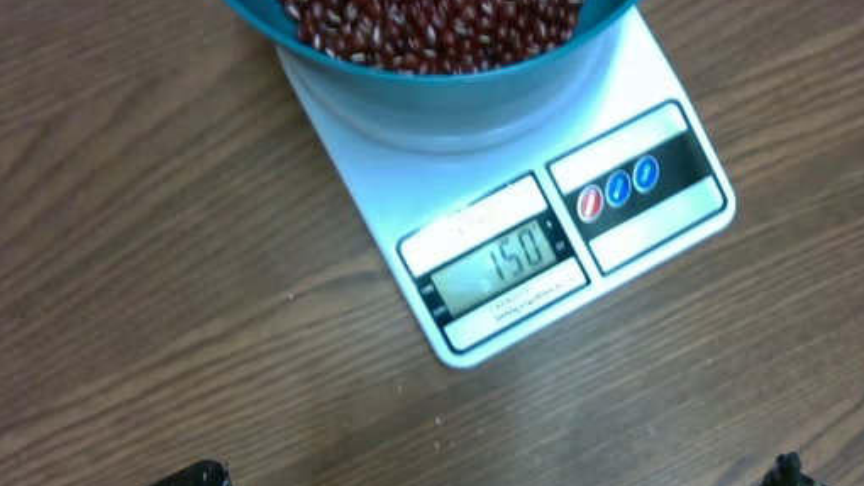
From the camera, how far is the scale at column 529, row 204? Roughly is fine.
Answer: Approximately 24 centimetres.
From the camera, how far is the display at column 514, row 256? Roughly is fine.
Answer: Approximately 24 centimetres.
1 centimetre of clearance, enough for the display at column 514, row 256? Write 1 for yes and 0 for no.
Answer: 0
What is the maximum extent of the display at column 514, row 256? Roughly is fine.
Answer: 5 centimetres end to end.
